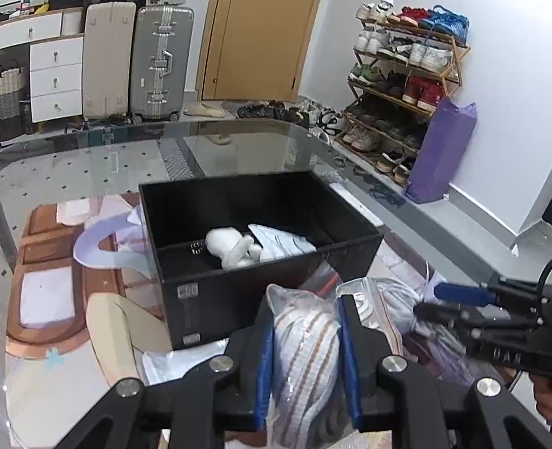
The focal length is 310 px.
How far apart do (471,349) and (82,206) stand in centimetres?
40.8

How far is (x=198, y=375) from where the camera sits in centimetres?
7.5

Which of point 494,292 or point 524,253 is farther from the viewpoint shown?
point 524,253

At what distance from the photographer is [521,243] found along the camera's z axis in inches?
54.07

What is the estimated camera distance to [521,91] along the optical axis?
1.054m

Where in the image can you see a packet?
[284,242]

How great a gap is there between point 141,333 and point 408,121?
1.753 m

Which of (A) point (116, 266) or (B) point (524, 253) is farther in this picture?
(B) point (524, 253)

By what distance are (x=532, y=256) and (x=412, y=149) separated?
927 mm

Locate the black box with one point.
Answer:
(261, 287)

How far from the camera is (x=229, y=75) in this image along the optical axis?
228.4cm

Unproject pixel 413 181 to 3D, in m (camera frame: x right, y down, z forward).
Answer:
(0.705, -0.225, 1.487)

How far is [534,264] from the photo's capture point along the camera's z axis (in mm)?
1224

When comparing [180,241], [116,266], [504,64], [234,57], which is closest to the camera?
[116,266]

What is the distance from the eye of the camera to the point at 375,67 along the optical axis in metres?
1.670

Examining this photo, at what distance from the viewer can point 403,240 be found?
0.380 meters

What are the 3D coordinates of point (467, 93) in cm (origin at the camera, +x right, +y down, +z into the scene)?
(101.1, -71.4, 133.8)

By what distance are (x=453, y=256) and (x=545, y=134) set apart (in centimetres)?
124.9

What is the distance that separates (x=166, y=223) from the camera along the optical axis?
0.895 ft
